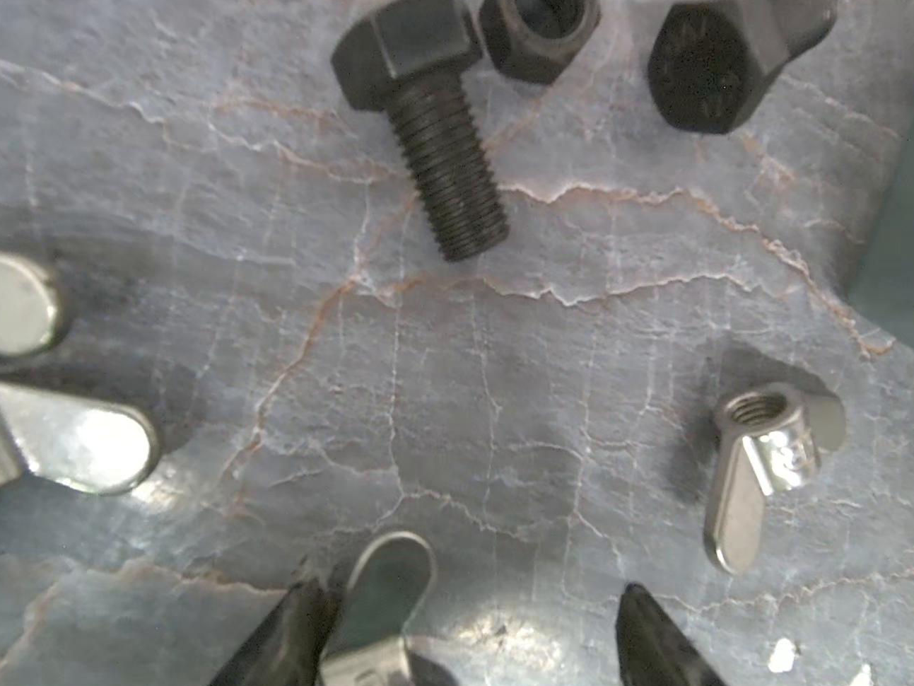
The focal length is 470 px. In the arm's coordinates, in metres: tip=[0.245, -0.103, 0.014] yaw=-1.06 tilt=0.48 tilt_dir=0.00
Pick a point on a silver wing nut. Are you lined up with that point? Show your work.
Silver wing nut: at (387, 671)
Going straight down, the gripper lands at: (447, 578)
Error right in the image ≈ -0.015 m
Error up in the image ≈ -0.009 m
Image right, in the arm's axes = (cos(yaw), sin(yaw)) = (cos(-1.06), sin(-1.06)) = (0.489, -0.872)
Image up, in the arm's axes = (-sin(yaw), cos(yaw)) = (0.872, 0.489)
Move = error right × image right + error up × image up = -0.015 × (0.489, -0.872) + (-0.009) × (0.872, 0.489) = (-0.015, 0.009) m
New position = tip + move = (0.245, -0.103) + (-0.015, 0.009) = (0.230, -0.094) m
Length of the move = √((-0.015)² + 0.009²) = 0.017 m
Lined up (within 0.02 m)? 0.017 < 0.02, so yes
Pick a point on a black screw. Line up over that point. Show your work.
Black screw: at (430, 127)
Going straight down, the gripper lands at: (447, 578)
Error right in the image ≈ -0.007 m
Error up in the image ≈ 0.085 m
Image right, in the arm's axes = (cos(yaw), sin(yaw)) = (cos(-1.06), sin(-1.06)) = (0.489, -0.872)
Image up, in the arm's axes = (-sin(yaw), cos(yaw)) = (0.872, 0.489)
Move = error right × image right + error up × image up = -0.007 × (0.489, -0.872) + 0.085 × (0.872, 0.489) = (0.071, 0.048) m
New position = tip + move = (0.245, -0.103) + (0.071, 0.048) = (0.316, -0.055) m
Length of the move = √(0.071² + 0.048²) = 0.086 m
Already lined up (within 0.02 m)? 0.086 ≥ 0.02, so no
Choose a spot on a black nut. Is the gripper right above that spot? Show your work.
Black nut: at (538, 10)
Going straight down, the gripper lands at: (447, 578)
Error right in the image ≈ 0.018 m
Error up in the image ≈ 0.114 m
Image right, in the arm's axes = (cos(yaw), sin(yaw)) = (cos(-1.06), sin(-1.06)) = (0.489, -0.872)
Image up, in the arm's axes = (-sin(yaw), cos(yaw)) = (0.872, 0.489)
Move = error right × image right + error up × image up = 0.018 × (0.489, -0.872) + 0.114 × (0.872, 0.489) = (0.108, 0.040) m
New position = tip + move = (0.245, -0.103) + (0.108, 0.040) = (0.353, -0.063) m
Length of the move = √(0.108² + 0.040²) = 0.115 m
Lined up (within 0.02 m)? 0.115 ≥ 0.02, so no
